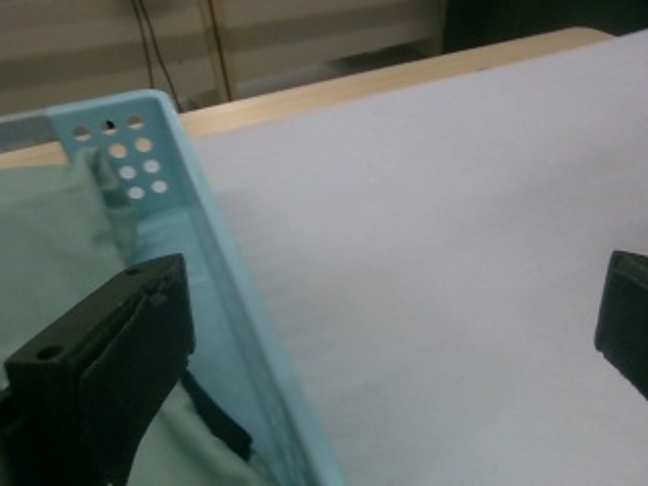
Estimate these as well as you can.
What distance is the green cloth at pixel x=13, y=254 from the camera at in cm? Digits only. 18.8
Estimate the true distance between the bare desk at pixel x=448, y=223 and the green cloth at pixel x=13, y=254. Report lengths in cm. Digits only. 23.7
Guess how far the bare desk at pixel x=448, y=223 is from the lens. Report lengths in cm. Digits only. 29.1
